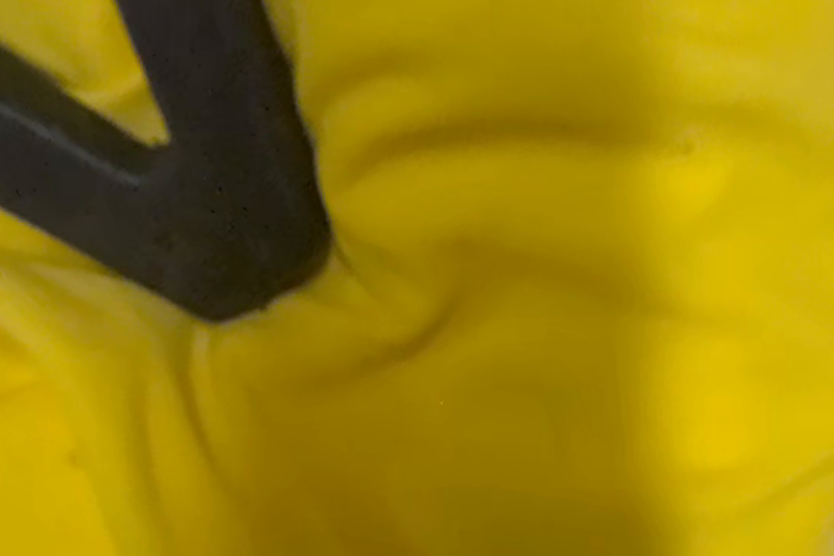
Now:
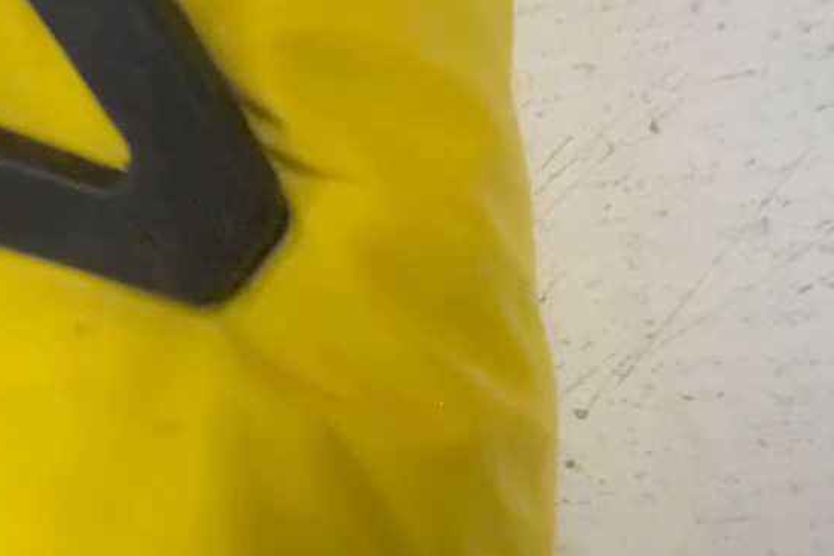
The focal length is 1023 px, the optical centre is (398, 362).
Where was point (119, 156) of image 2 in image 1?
moved
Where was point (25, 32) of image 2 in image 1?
moved
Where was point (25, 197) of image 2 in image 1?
moved
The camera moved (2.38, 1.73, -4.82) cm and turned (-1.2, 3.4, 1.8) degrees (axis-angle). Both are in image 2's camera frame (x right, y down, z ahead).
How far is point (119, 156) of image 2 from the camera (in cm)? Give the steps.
Same point in image 1: it moved, so can't triangulate
Depth ≈ 9.8 cm
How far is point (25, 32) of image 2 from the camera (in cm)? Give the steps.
Same point in image 1: it moved, so can't triangulate
Depth ≈ 9.9 cm
